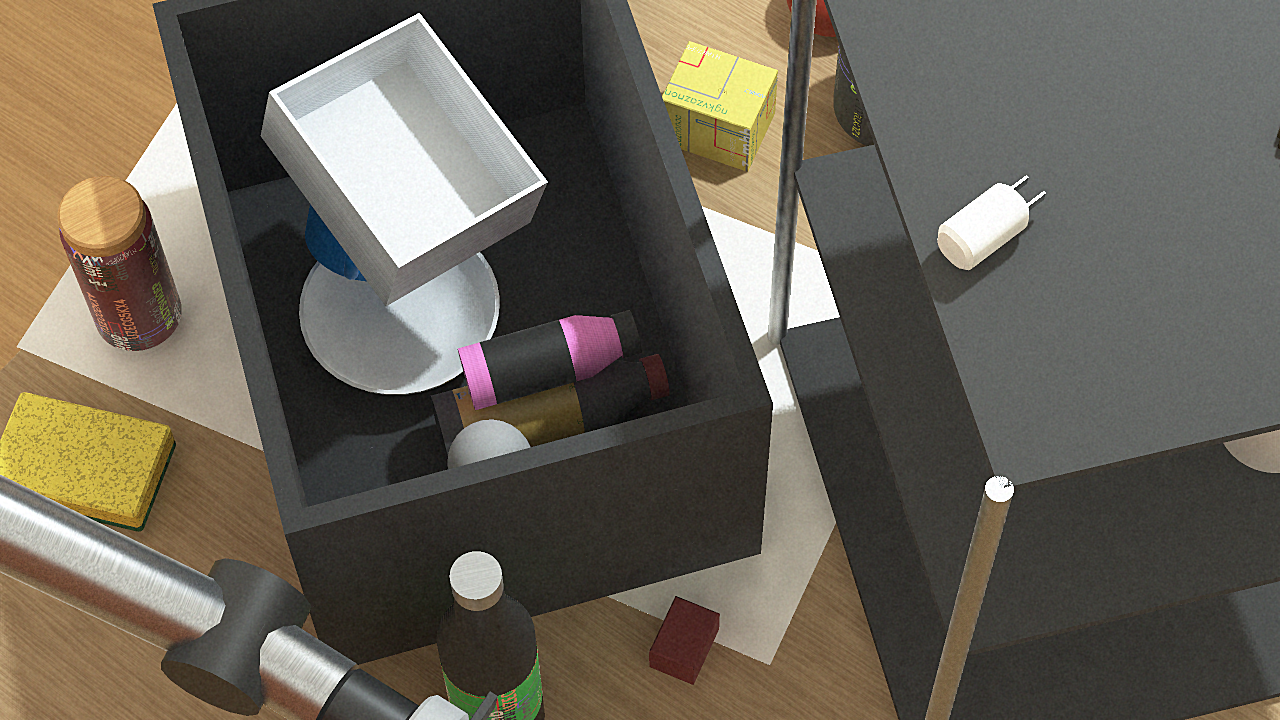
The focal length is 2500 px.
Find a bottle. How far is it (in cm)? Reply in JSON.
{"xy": [546, 356], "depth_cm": 165.5}
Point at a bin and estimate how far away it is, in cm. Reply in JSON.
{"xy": [402, 158], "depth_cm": 166.9}
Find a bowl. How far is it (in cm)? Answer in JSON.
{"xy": [400, 330], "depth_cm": 177.0}
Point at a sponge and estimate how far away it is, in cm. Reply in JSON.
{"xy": [87, 458], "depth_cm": 170.3}
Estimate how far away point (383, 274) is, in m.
1.60
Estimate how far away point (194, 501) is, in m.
1.72
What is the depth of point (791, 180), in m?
1.58
